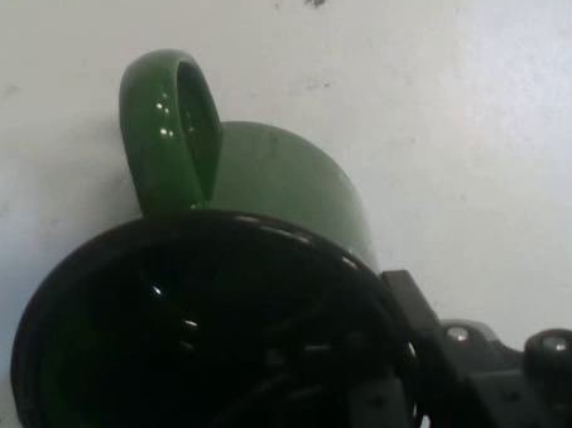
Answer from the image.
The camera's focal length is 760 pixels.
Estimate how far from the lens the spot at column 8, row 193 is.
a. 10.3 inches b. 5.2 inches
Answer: a
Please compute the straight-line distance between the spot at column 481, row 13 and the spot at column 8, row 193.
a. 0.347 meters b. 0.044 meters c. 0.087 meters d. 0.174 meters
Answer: d
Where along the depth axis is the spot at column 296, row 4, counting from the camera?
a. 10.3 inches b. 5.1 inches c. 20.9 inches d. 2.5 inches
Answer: a
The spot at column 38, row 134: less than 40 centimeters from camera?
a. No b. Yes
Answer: b
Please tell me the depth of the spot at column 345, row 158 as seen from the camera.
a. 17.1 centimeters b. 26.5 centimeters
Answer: b
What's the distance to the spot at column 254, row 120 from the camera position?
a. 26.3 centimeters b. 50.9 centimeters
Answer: a
